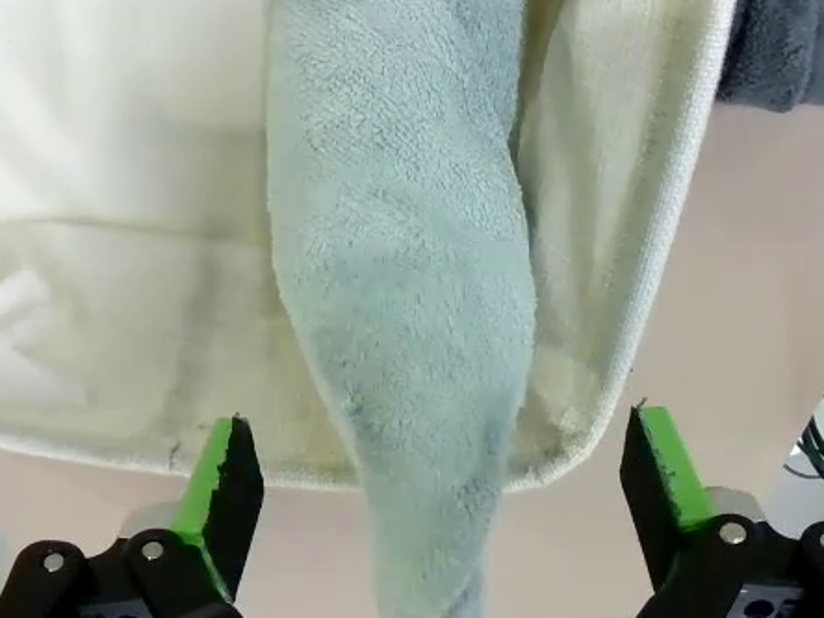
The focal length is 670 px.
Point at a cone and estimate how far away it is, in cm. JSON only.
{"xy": [398, 260], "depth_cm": 15.6}
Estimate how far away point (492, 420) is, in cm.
14.9
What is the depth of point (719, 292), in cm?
35.9
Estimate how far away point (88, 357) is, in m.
0.229
